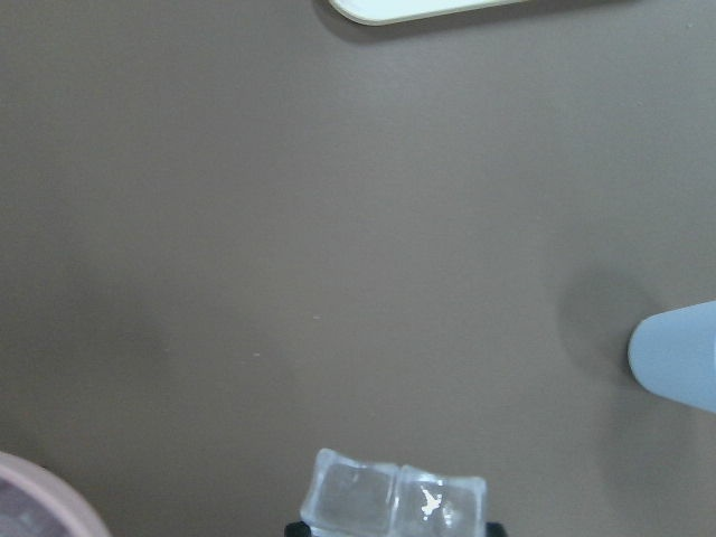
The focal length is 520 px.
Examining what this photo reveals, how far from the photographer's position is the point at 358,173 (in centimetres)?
34.0

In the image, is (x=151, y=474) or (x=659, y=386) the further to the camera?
(x=659, y=386)

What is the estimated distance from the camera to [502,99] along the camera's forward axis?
37.1 cm

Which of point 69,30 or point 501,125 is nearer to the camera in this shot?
point 69,30

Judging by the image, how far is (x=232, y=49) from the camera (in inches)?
13.07

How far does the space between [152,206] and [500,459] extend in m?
0.268

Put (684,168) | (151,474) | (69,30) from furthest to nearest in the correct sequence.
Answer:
(684,168)
(69,30)
(151,474)

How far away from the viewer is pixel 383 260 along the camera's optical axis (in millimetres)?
336

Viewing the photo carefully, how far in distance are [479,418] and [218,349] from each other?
170 mm

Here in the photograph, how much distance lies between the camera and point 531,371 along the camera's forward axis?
348mm

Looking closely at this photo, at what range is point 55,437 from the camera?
0.283 metres

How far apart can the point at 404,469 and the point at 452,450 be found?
17.5 centimetres

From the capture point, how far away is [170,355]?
0.301 m

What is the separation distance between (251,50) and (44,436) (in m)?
0.259

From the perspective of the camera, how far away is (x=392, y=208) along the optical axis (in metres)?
0.342

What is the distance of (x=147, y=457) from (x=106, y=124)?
0.195m

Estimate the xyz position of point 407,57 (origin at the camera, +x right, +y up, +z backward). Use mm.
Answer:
(34, 147, -359)

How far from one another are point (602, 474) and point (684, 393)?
8.6 centimetres

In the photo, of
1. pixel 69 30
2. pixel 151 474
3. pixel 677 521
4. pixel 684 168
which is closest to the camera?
pixel 151 474

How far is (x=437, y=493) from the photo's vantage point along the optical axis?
0.542 feet

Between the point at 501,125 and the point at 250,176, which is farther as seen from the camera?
the point at 501,125

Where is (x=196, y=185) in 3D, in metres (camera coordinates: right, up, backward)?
(-0.099, 0.052, -0.316)

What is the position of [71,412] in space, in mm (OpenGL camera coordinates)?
(-158, -78, -286)
